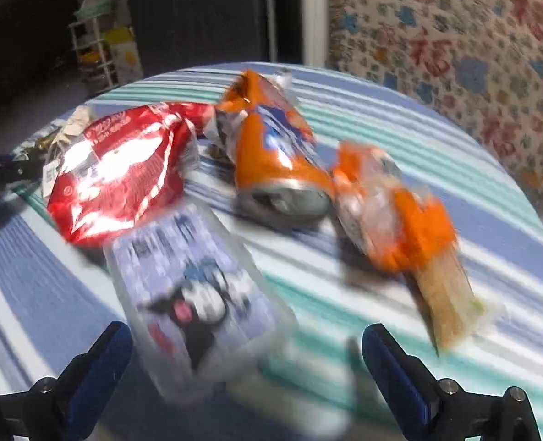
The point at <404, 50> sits 585 millimeters from the camera.
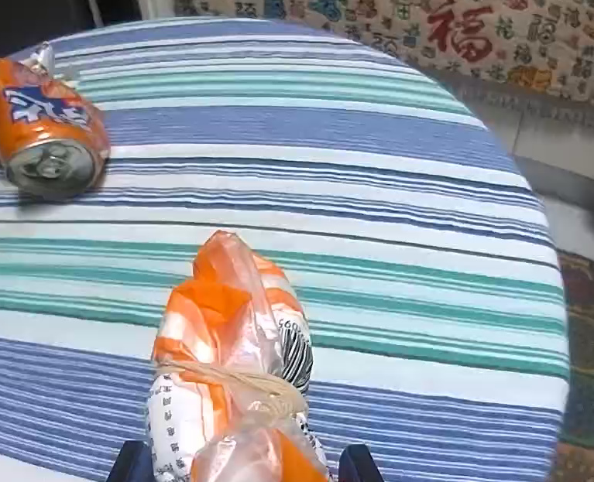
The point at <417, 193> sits 240 millimeters from the camera.
